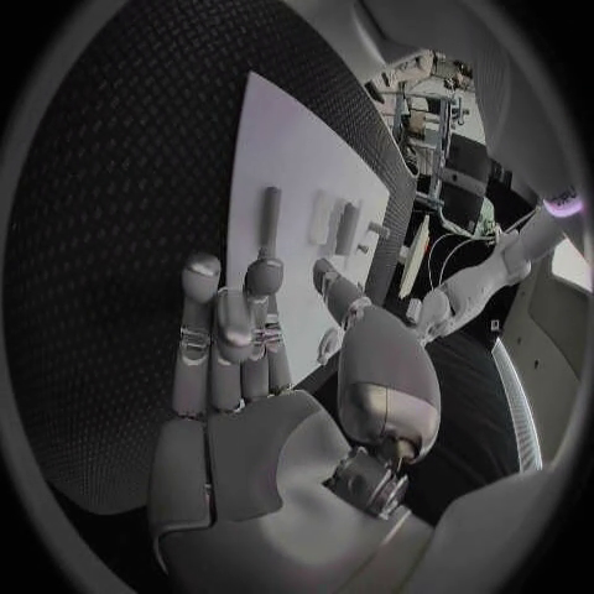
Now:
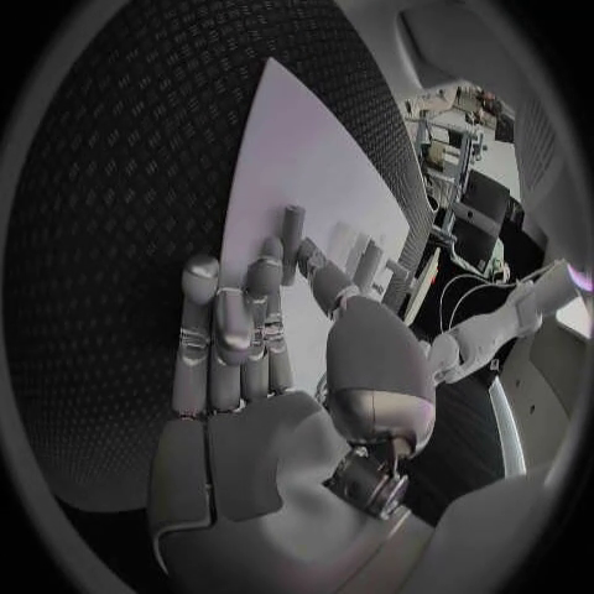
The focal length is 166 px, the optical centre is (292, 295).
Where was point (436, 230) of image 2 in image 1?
[422, 197]
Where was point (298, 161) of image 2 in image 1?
[286, 149]
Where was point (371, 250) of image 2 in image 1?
[352, 212]
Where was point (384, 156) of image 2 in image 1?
[357, 134]
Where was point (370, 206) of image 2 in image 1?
[348, 177]
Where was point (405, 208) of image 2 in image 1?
[383, 176]
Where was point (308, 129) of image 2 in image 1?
[291, 124]
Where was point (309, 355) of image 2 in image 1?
[310, 313]
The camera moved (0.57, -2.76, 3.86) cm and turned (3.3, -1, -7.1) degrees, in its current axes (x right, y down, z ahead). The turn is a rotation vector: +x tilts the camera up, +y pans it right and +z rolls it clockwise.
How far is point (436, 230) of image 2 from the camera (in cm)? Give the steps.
In image 1: (422, 197)
Lens distortion: too large to triangulate
Depth ≈ 84.3 cm
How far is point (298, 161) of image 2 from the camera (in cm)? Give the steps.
In image 1: (286, 149)
Lens distortion: too large to triangulate
Depth ≈ 10.5 cm
